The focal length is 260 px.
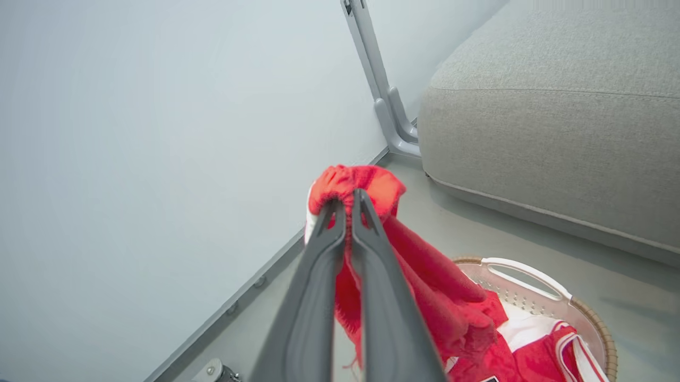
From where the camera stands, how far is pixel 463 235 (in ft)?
2.118

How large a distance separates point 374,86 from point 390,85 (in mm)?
68

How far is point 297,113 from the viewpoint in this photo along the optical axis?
659mm

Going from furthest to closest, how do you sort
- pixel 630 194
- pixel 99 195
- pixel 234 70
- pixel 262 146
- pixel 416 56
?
pixel 416 56, pixel 262 146, pixel 234 70, pixel 99 195, pixel 630 194

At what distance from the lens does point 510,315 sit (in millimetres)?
421

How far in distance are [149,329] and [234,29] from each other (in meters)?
0.698

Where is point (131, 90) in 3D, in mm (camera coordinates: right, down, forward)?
(-375, -195, 444)

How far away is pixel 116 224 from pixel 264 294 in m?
0.416

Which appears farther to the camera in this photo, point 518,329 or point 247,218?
point 247,218

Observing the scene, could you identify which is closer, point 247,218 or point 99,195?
point 99,195

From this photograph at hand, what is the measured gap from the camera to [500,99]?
16.70 inches

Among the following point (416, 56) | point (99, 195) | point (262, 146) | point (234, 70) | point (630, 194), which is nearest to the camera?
point (630, 194)

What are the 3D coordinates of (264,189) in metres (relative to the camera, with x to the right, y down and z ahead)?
(-0.198, -0.026, 0.663)

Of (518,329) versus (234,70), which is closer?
(518,329)

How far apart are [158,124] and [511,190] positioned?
2.272ft

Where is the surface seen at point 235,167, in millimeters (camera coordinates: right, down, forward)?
(-248, -76, 603)

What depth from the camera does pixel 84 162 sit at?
17.00 inches

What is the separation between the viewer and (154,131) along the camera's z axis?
48.5 cm

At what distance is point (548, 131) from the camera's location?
386 mm

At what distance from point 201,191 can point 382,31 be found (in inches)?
26.06

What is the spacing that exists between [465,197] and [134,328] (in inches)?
32.62

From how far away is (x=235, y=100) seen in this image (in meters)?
0.559

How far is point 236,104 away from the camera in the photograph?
56.2cm
